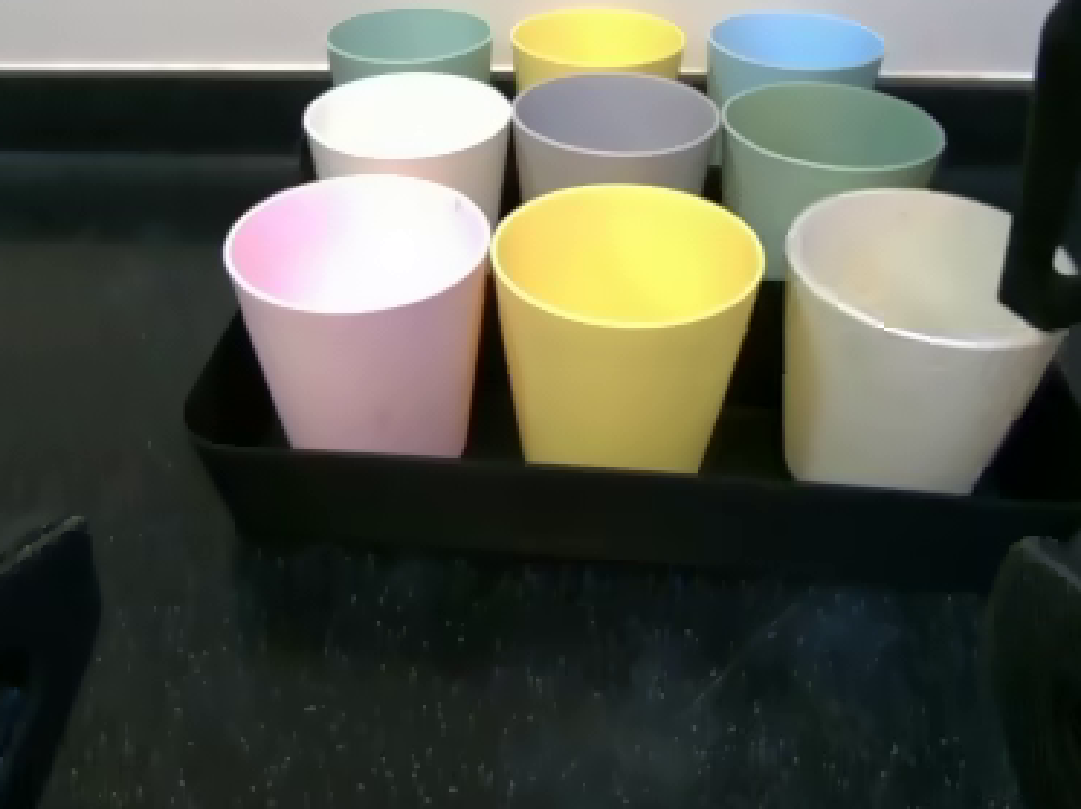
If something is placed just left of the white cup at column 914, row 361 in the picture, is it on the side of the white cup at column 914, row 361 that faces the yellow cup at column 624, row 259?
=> yes
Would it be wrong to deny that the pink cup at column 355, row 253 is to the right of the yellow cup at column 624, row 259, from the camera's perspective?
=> no
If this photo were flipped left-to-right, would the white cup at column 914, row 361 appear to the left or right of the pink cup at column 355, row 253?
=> left
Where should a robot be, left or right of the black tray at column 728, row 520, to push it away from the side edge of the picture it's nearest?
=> right
